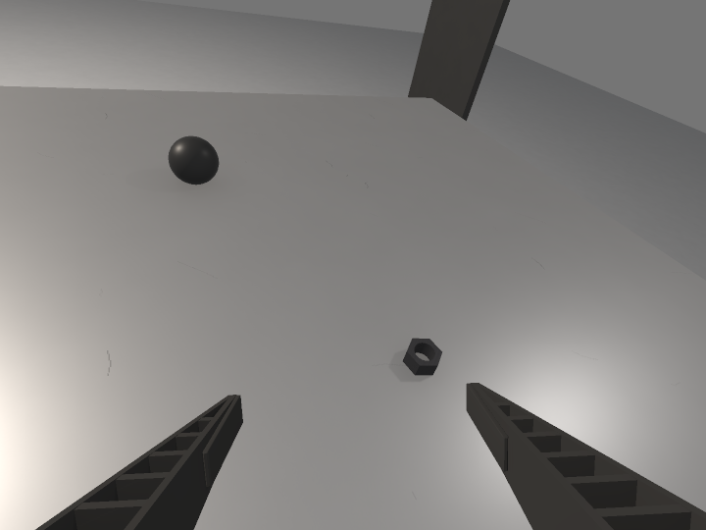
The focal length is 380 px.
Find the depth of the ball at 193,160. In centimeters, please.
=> around 30.7 centimeters
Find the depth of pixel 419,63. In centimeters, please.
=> around 172.2 centimeters
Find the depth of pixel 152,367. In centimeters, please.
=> around 19.9 centimeters
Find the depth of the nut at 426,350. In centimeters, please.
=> around 23.3 centimeters
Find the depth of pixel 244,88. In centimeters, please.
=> around 232.3 centimeters
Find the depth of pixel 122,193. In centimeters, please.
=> around 30.6 centimeters
